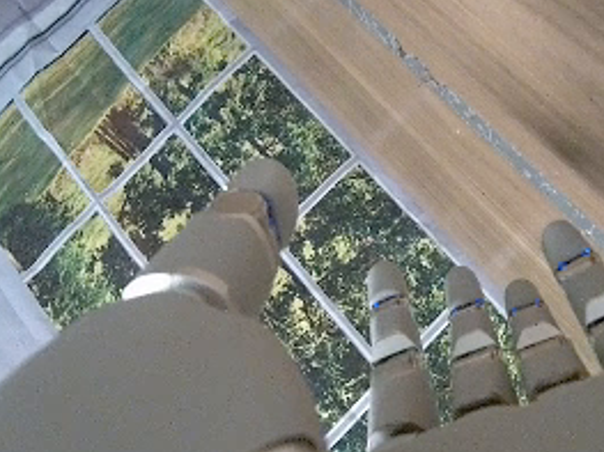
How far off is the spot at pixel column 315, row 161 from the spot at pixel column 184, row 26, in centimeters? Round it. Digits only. 26
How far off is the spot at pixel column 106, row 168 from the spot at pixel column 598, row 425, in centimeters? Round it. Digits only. 73
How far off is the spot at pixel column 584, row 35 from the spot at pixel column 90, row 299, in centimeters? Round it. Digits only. 63
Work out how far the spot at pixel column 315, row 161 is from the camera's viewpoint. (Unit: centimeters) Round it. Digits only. 62
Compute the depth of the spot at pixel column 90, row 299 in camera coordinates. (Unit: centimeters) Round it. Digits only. 68
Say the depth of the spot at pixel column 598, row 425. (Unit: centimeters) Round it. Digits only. 6
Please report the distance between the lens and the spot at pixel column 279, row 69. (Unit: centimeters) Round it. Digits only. 67
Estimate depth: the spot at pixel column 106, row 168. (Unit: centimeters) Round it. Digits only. 73
